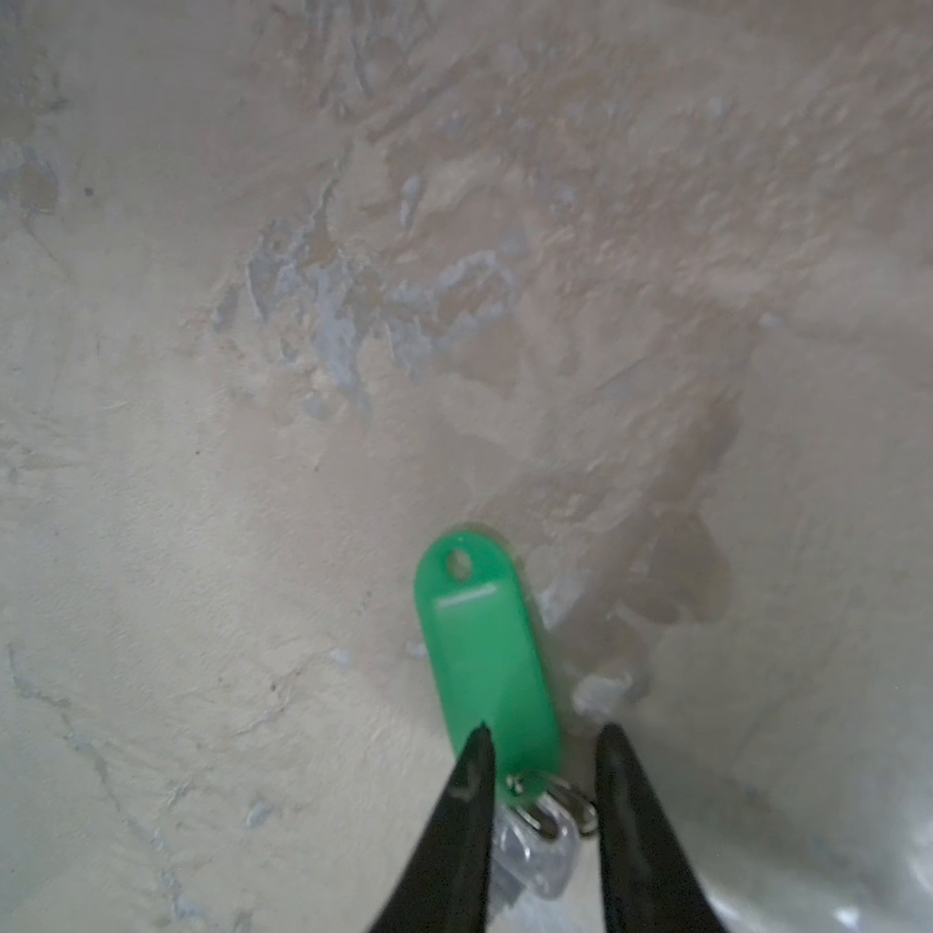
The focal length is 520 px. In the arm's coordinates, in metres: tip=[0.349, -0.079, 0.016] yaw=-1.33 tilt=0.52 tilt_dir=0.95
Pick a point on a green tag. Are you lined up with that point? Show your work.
Green tag: at (472, 610)
Going straight down, the gripper lands at: (551, 729)
Error right in the picture ≈ -0.015 m
Error up in the picture ≈ 0.022 m
Picture right, in the arm's axes = (cos(yaw), sin(yaw)) = (cos(-1.33), sin(-1.33)) = (0.238, -0.971)
Picture up, in the arm's axes = (-sin(yaw), cos(yaw)) = (0.971, 0.238)
Move = error right × picture right + error up × picture up = -0.015 × (0.238, -0.971) + 0.022 × (0.971, 0.238) = (0.018, 0.020) m
New position = tip + move = (0.349, -0.079) + (0.018, 0.020) = (0.367, -0.059) m
Length of the move = √(0.018² + 0.020²) = 0.027 m
Lined up (within 0.02 m)? 0.027 ≥ 0.02, so no
